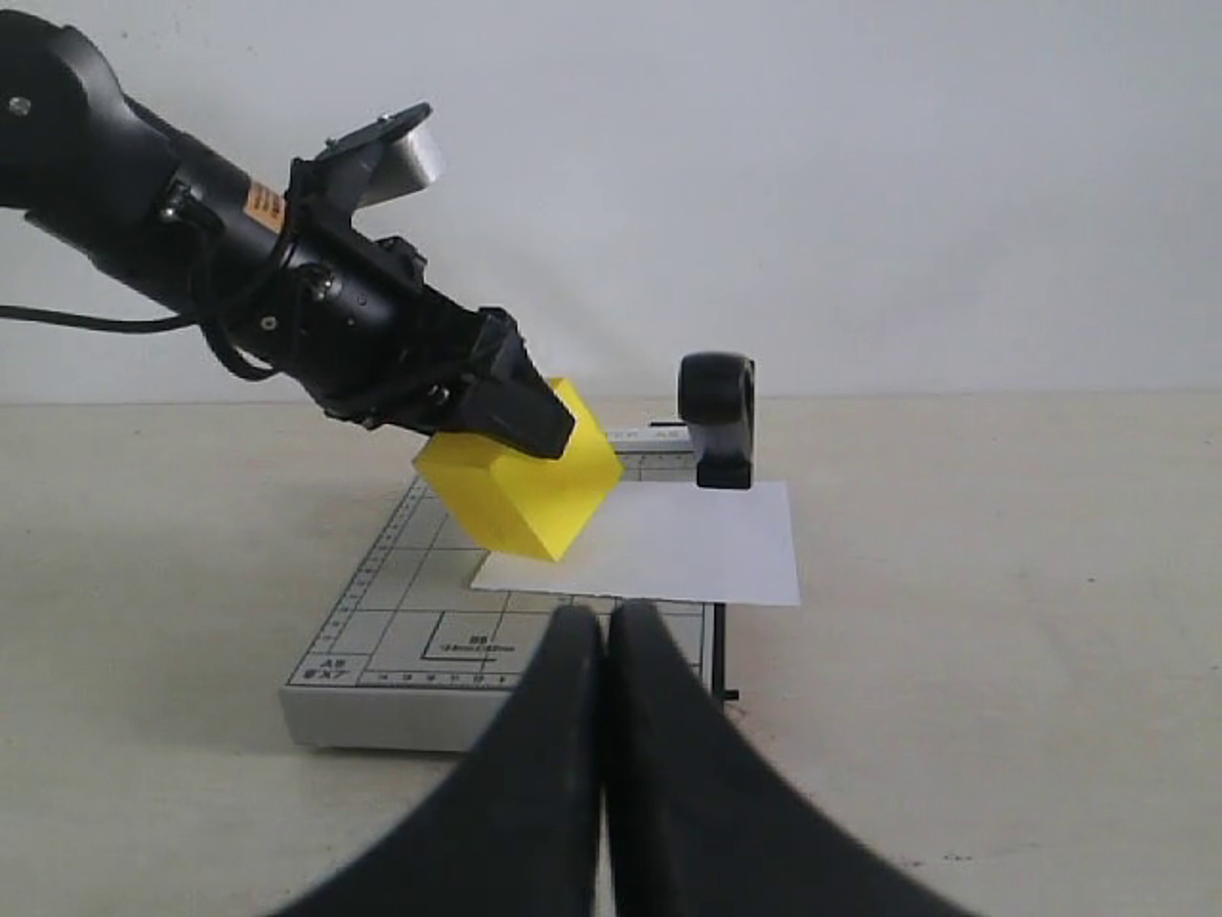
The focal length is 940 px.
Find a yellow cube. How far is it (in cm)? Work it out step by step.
Location: (520, 505)
Endpoints: (460, 522), (600, 426)
Apparent span = sqrt((600 - 460)^2 + (522 - 426)^2) = 170 px
Real span: about 8.1 cm
Distance from the camera = focal length * real span / apparent span = 940 * 8.1 / 170 = 44.8 cm
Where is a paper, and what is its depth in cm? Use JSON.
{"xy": [663, 539], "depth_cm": 46.2}
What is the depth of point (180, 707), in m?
0.435
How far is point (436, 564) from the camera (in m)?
0.457
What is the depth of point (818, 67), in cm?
58.8
